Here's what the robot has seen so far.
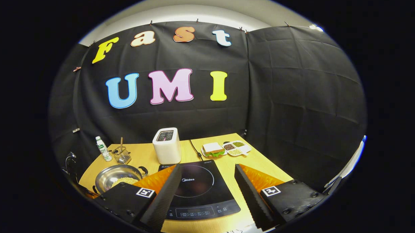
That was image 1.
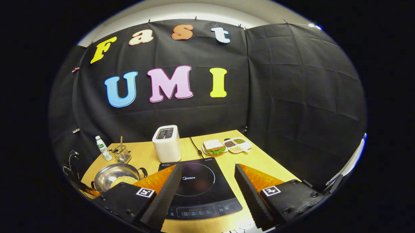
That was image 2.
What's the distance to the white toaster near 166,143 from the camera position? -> Roughly 478 mm
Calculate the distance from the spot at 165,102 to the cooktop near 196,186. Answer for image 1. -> Roughly 734 mm
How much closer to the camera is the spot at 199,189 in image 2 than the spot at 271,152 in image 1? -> 583 mm
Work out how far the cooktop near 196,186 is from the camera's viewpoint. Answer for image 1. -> Roughly 309 mm
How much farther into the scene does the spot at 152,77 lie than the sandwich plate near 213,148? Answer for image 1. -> Roughly 149 mm
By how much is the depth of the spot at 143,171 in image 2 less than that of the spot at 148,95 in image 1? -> 391 mm
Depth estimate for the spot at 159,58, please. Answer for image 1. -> Roughly 716 mm
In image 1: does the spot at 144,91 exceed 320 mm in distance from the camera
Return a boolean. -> True
